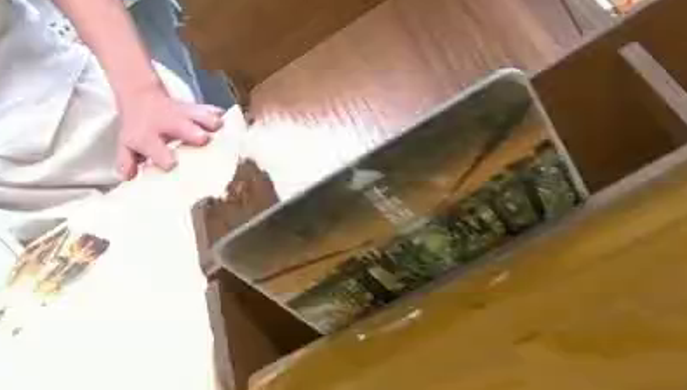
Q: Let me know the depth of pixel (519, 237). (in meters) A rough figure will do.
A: 0.13 meters
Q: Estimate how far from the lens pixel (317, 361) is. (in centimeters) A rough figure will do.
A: 14 centimeters
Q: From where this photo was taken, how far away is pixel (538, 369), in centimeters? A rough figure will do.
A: 14 centimeters
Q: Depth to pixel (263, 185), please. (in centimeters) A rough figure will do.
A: 23 centimeters
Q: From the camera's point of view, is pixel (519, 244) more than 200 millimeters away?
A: no
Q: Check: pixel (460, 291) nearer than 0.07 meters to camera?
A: no
